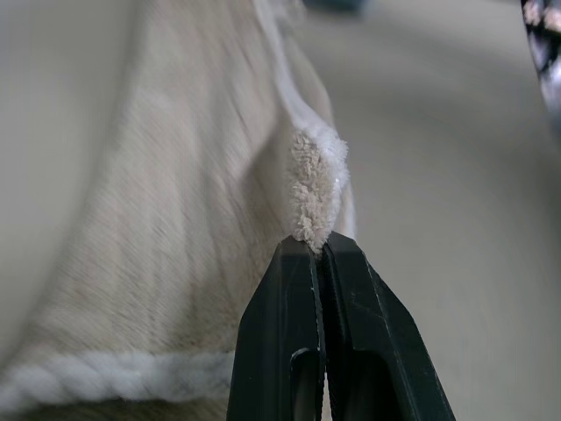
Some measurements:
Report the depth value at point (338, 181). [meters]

Roughly 0.093 meters

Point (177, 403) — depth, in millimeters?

Roughly 78 millimeters

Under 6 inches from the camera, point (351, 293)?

Yes

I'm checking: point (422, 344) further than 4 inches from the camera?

No

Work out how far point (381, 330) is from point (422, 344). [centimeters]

Roughly 0.8 centimeters

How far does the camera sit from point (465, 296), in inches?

Roughly 6.0 inches

